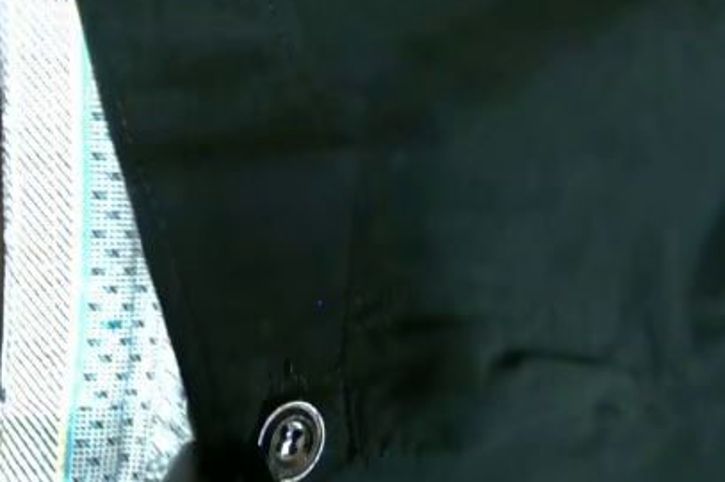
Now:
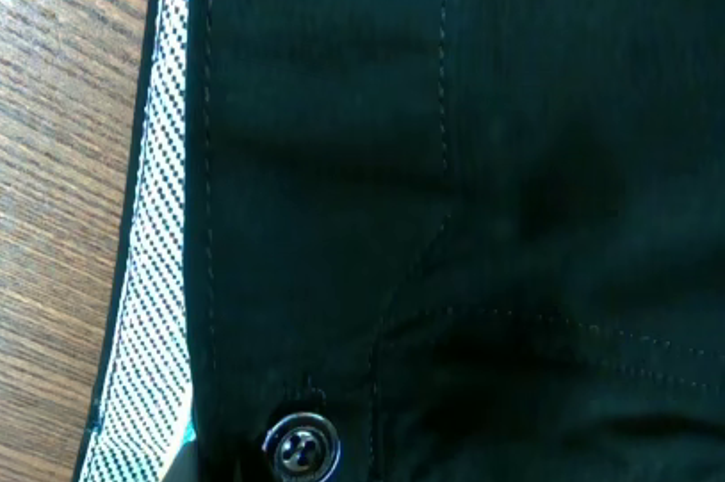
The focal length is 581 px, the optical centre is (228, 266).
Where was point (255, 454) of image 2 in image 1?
on the gripper
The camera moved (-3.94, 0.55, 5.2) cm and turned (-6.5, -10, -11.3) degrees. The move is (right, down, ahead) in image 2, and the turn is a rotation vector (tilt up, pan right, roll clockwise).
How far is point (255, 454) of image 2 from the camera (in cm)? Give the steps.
In image 1: it moves with the camera, so can't triangulate
Estimated depth: about 8.6 cm
